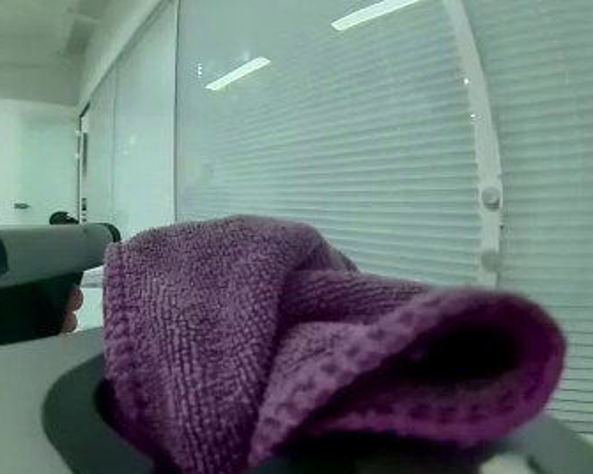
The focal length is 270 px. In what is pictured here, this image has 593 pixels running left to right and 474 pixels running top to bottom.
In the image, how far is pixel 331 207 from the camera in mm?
690

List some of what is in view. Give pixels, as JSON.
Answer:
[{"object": "bunched purple cloth", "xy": [284, 335]}]

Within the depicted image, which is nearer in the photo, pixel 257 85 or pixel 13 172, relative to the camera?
pixel 257 85

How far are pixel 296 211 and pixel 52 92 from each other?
14.166 feet

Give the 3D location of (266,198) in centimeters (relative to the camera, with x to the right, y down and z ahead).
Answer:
(-9.1, -11.6, 81.5)

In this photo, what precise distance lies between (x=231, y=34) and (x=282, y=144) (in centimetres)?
52.0

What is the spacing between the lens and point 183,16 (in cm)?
94.9

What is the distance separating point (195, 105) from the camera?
3.186 feet

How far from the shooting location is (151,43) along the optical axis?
1.18 metres

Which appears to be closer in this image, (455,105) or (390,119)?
(455,105)

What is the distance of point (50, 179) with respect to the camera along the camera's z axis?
2671 millimetres

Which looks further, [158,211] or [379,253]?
[158,211]

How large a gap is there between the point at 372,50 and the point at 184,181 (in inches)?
35.75

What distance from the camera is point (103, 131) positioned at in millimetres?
1932

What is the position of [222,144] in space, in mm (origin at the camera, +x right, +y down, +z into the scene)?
(-266, -338, 901)

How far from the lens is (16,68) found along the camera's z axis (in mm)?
1855

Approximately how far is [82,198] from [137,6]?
9.701 feet

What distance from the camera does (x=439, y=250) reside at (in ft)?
1.82
